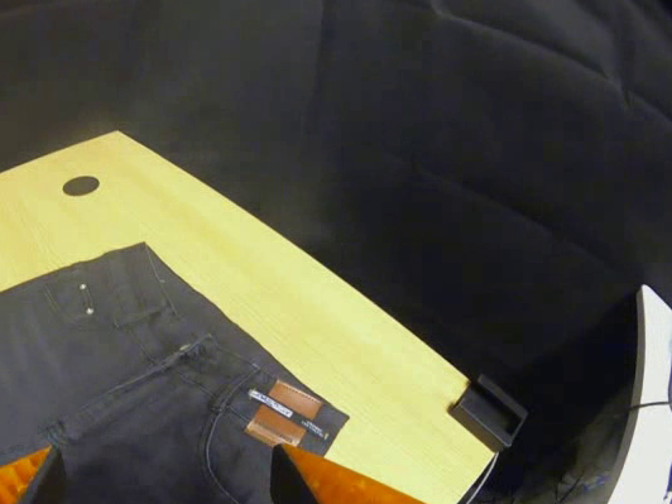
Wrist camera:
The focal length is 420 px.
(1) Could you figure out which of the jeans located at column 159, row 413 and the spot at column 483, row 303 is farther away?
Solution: The spot at column 483, row 303, I'd say.
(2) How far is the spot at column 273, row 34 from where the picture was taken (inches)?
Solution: Around 26.0 inches.
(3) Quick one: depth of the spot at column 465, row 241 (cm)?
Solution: Depth: 79.7 centimetres.
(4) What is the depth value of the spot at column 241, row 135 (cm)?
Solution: Looks like 75.9 centimetres.
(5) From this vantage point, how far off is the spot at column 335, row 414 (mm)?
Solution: 304 millimetres.
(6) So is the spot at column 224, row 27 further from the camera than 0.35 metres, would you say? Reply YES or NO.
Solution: YES
